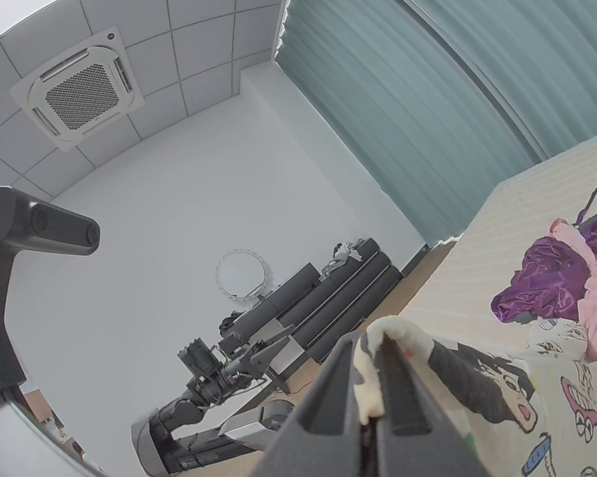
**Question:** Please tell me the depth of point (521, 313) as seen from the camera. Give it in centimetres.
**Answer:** Approx. 42 centimetres

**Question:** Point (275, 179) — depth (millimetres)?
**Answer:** Approx. 2804 millimetres

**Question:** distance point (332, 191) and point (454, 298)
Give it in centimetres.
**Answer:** Approx. 196 centimetres

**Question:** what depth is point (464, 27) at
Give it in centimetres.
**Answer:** Approx. 97 centimetres

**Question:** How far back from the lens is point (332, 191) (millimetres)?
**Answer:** Approx. 2577 millimetres

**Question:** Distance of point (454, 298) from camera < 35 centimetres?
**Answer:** No

